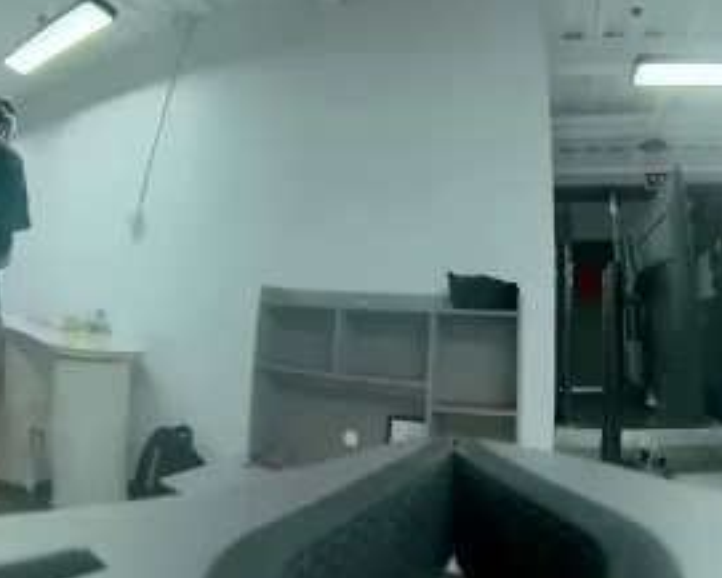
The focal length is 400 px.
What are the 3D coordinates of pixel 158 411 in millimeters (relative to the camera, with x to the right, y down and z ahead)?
(-886, 537, 1721)

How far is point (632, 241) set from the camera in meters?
1.354

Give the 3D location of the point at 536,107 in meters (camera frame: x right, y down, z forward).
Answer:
(0.583, -0.617, 1.172)

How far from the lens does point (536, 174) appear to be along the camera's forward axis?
115.6cm

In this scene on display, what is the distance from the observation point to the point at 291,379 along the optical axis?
4.767 ft

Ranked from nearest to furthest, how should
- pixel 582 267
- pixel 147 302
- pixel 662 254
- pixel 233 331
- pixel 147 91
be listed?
pixel 662 254 < pixel 233 331 < pixel 147 302 < pixel 147 91 < pixel 582 267

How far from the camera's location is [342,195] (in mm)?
1445

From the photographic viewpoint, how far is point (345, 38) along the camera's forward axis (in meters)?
1.552

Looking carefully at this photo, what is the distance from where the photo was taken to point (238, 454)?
1.516 meters

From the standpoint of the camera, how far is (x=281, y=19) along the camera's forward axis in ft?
5.720

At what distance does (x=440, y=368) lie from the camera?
1191 mm

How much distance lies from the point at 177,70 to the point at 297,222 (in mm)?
1336

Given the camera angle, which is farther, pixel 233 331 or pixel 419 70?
pixel 233 331

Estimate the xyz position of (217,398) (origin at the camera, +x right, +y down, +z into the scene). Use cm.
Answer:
(-56.7, 42.9, 158.6)

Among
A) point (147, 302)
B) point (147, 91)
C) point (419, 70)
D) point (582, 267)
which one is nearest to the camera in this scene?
point (419, 70)

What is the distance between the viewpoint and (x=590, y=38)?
173.0cm

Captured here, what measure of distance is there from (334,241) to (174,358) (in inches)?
34.87

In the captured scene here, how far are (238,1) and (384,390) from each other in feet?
7.090

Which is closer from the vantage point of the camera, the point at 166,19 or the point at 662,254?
the point at 662,254

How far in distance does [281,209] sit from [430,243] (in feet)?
2.049

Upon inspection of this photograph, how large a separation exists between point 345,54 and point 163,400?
5.441ft

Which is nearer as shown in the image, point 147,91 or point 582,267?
point 147,91

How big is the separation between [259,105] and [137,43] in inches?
56.79
